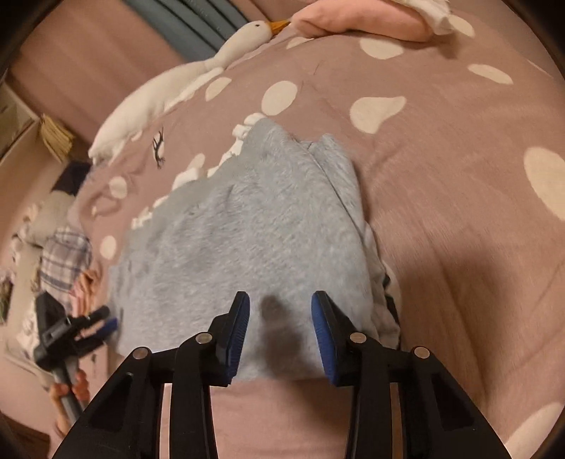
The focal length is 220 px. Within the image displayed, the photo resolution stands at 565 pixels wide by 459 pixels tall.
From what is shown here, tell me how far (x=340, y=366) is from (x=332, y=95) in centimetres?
27.3

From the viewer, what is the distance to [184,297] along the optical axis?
0.159m

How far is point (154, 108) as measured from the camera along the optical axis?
45.6 centimetres

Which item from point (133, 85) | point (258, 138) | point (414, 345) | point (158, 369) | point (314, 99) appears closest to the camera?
point (158, 369)

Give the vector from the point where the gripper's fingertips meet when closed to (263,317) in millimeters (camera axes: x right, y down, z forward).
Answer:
(-12, 9, -5)

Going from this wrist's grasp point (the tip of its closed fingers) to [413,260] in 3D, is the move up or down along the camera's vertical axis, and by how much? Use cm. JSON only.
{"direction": "up", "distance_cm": 2.6}

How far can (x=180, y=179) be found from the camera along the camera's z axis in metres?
0.241

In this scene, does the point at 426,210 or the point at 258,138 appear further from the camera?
the point at 258,138

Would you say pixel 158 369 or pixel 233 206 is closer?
pixel 158 369

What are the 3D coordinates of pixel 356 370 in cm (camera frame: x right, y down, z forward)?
(2.6, 4.5, 6.3)

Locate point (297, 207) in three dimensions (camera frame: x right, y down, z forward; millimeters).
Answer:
(10, -22, 138)

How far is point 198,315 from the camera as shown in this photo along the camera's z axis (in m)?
0.146

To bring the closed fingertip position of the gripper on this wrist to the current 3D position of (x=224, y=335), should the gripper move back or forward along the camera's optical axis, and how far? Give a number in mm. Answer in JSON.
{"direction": "back", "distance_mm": 49}

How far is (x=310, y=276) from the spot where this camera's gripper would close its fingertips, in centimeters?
2.6

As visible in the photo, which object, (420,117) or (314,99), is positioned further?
(314,99)

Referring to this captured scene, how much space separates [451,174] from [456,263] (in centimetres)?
6.3

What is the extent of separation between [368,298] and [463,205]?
0.087m

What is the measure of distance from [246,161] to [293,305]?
0.488 ft

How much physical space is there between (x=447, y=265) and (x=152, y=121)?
666 mm

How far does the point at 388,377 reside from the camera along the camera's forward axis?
54mm

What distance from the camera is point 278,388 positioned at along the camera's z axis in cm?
11.2

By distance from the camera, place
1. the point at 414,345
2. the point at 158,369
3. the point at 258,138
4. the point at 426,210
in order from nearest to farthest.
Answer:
the point at 158,369, the point at 414,345, the point at 426,210, the point at 258,138

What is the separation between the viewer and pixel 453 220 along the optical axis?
0.099 metres

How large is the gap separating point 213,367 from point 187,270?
0.117 metres

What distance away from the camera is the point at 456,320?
0.078 meters

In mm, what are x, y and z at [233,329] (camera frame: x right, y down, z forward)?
(-20, 37, 84)

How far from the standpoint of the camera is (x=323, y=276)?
111mm
